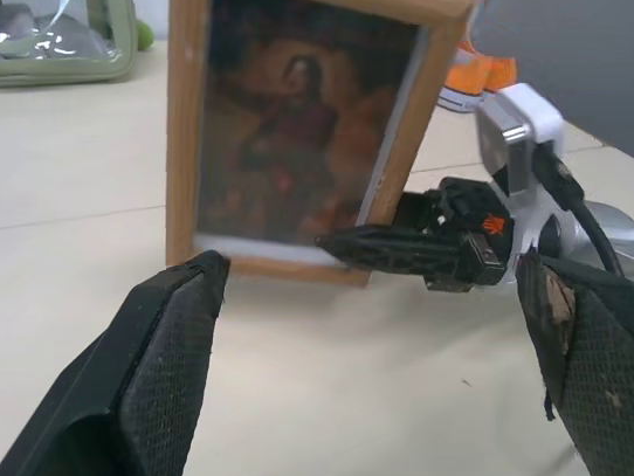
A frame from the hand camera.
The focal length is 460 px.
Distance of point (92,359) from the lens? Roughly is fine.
0.06m
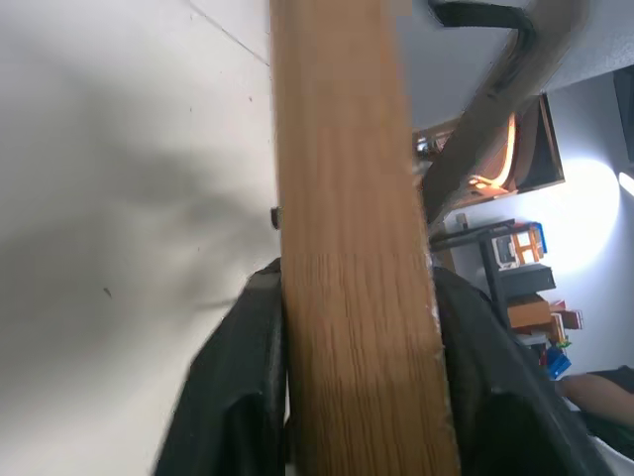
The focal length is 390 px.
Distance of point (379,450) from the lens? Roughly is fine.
0.06m
